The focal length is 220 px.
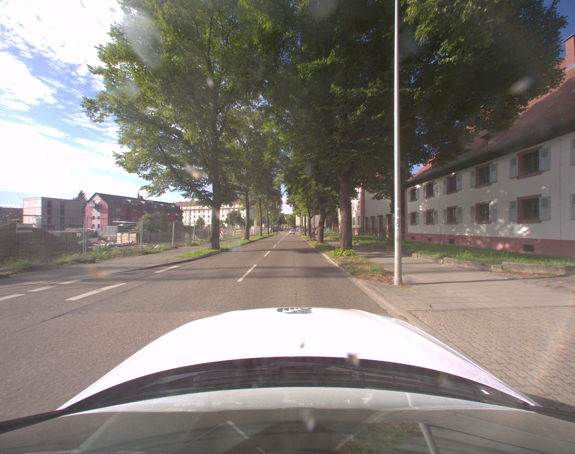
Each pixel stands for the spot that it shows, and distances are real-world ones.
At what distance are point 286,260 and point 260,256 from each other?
2336 millimetres

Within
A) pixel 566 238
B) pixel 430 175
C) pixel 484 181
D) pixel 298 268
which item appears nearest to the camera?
pixel 298 268

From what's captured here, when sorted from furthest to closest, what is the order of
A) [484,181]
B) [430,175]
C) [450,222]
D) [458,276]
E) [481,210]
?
[430,175]
[450,222]
[484,181]
[481,210]
[458,276]

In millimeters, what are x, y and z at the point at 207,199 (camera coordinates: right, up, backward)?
(-5772, 1796, -14838)

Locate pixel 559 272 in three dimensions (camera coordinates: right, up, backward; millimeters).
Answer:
(7587, -1309, -6090)

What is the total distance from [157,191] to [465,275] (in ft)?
61.4

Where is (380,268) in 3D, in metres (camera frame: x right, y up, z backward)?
(3.21, -1.53, -7.79)

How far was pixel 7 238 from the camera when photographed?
11.1 meters

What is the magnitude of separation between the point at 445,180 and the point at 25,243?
31291 millimetres

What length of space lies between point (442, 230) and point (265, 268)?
20.9 metres

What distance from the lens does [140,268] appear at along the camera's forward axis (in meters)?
8.45

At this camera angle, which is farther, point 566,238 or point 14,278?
point 566,238

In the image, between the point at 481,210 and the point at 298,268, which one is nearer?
the point at 298,268

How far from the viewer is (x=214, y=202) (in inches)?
592

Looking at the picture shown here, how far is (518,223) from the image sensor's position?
14.3 m

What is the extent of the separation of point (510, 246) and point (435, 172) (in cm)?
955

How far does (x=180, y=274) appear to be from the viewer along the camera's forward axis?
764 cm

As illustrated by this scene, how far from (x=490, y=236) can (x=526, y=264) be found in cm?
1271

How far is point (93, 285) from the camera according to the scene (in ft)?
20.2

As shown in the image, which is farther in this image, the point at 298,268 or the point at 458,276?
the point at 298,268

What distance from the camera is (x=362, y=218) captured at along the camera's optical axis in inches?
1806

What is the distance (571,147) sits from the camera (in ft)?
38.0

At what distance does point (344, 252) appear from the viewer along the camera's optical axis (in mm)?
10406
